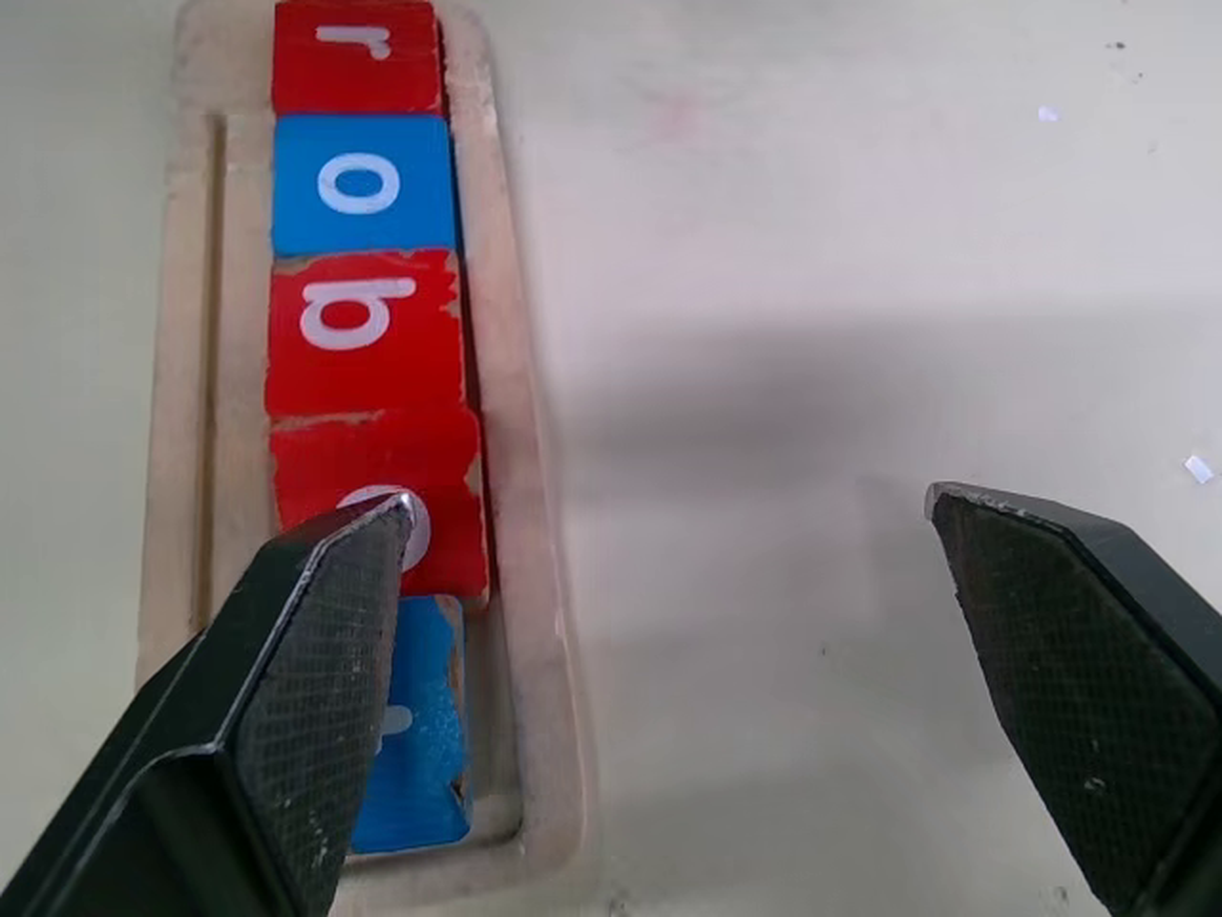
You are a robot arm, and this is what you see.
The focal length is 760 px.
In reality, the blue block near column 384, row 172 is 2.9 centimeters wide.
The segment joining the wooden tray near column 210, row 514 and the blue block near column 384, row 172 has a length of 6.4 centimeters.
